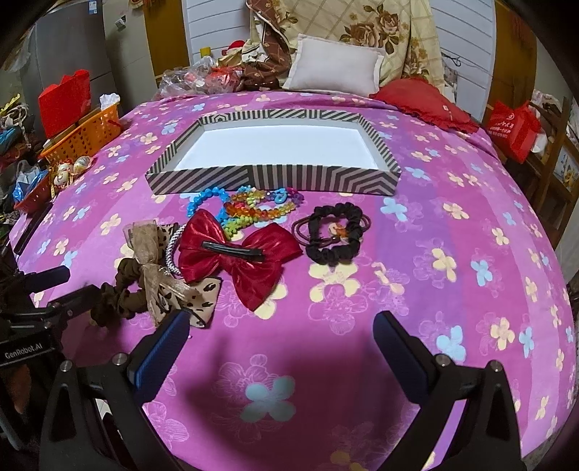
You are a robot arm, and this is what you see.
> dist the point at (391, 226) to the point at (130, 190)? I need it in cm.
37.5cm.
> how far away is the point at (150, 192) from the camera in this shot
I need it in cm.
27.9cm.
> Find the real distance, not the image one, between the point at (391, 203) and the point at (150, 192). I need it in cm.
32.8cm.
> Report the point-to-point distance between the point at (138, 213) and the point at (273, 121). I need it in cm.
30.1cm.
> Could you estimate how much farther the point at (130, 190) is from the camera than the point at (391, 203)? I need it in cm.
5.1cm.
